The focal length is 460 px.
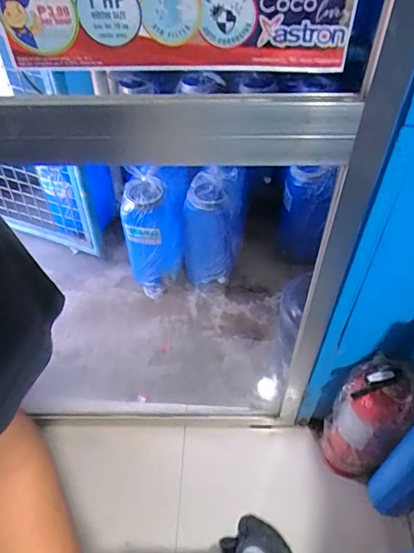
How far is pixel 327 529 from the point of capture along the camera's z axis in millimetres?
1165

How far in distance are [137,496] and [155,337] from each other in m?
0.512

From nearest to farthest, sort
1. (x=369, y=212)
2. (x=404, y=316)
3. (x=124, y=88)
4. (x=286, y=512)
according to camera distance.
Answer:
(x=124, y=88)
(x=369, y=212)
(x=404, y=316)
(x=286, y=512)

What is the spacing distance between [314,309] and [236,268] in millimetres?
556

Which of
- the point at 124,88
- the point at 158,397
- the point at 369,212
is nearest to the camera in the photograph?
the point at 124,88

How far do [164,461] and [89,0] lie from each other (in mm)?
1134

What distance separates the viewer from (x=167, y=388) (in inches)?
56.03

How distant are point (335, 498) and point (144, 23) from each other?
117.4 cm

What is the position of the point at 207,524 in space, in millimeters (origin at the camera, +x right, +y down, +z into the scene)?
(1, 652, 1201)

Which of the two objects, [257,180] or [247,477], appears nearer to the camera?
[247,477]

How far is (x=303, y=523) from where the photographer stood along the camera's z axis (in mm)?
1185

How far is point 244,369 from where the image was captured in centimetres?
141.8

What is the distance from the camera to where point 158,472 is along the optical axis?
1268mm

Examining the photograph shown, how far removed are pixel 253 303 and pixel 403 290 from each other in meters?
0.760

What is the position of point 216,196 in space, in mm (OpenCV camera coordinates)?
(28, -240, 1380)

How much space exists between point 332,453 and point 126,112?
1003 millimetres

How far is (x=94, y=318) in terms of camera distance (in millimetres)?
1588

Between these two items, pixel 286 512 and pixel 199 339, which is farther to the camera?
pixel 199 339

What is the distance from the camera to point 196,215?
1.447m

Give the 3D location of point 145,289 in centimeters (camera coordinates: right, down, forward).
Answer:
(-22.0, 4.5, 164.8)

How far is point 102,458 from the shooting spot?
126.9cm

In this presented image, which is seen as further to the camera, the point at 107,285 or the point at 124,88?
the point at 107,285

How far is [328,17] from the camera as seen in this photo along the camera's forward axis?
1.620 feet
